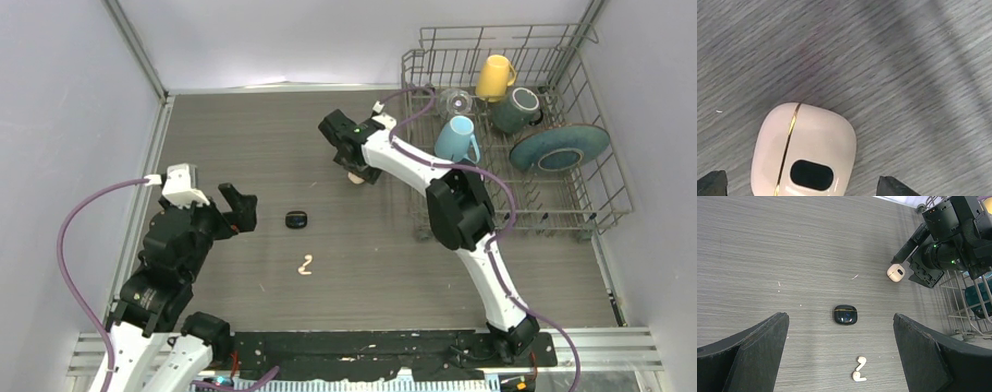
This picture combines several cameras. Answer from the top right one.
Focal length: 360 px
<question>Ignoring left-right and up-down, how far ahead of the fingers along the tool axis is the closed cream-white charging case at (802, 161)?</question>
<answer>0.4 inches</answer>
